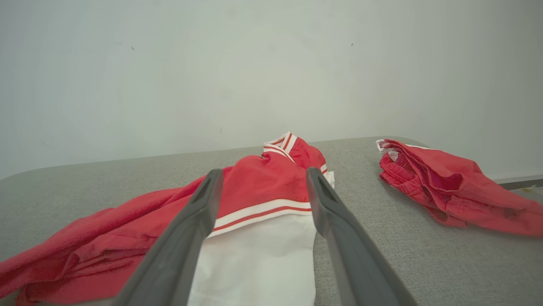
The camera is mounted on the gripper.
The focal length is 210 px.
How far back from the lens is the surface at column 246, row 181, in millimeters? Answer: The surface at column 246, row 181 sits about 227 millimeters away.
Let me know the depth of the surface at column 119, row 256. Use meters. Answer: Its depth is about 0.190 meters.
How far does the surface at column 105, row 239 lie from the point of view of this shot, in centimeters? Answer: It's 18.8 centimeters away.
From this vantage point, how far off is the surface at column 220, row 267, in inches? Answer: Somewhere near 7.6 inches.
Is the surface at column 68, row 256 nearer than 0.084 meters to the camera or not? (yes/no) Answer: No
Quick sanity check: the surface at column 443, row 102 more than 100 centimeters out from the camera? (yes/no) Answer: No
